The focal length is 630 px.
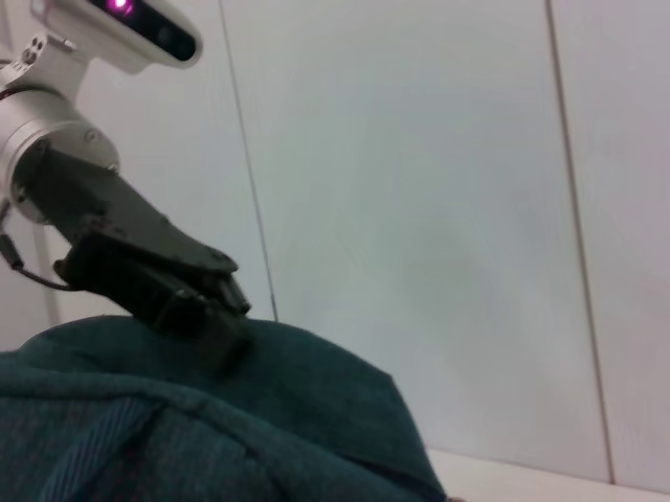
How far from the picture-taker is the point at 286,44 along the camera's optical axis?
61.8 cm

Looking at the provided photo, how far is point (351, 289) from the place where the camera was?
61.2 centimetres

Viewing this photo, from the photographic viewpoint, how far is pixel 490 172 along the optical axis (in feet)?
1.587

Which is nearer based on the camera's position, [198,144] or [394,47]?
[394,47]

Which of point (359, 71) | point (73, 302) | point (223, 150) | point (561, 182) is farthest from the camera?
point (73, 302)

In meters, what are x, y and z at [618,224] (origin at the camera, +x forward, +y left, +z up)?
(0.426, -0.184, 0.020)

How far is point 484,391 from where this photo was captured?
527 millimetres

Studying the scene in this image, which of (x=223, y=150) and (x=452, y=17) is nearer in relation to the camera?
(x=452, y=17)

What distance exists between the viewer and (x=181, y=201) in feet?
2.632

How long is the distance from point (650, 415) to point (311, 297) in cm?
33.3

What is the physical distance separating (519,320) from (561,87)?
17.5cm

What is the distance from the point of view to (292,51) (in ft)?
2.012

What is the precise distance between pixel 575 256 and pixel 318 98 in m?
0.280

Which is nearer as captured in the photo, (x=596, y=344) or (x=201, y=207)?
(x=596, y=344)

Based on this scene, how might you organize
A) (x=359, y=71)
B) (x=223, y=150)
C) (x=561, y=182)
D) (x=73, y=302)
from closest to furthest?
(x=561, y=182)
(x=359, y=71)
(x=223, y=150)
(x=73, y=302)

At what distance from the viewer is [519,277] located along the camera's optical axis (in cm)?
48.3

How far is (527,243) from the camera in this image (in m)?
0.474

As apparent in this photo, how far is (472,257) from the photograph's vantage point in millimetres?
510

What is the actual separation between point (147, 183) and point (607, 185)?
0.621 metres

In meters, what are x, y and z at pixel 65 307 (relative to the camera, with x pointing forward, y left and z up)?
(1.216, 0.527, -0.104)

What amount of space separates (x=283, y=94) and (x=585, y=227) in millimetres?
328

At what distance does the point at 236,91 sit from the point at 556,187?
1.242 feet

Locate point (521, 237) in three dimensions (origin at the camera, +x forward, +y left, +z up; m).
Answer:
(0.476, -0.134, 0.012)
